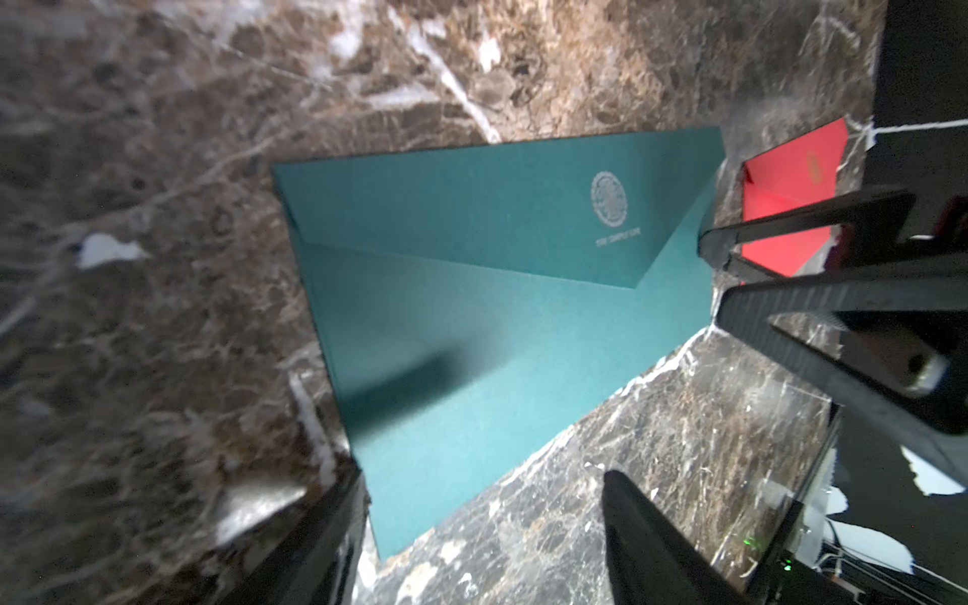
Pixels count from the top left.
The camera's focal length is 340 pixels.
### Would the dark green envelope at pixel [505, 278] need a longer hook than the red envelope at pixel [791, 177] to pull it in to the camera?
no

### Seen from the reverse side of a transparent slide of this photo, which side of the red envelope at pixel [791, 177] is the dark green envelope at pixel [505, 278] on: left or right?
right

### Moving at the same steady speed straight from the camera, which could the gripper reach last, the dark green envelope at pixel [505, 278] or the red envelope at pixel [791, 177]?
the red envelope

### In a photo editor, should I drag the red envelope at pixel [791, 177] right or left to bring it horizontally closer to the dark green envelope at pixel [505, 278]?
left

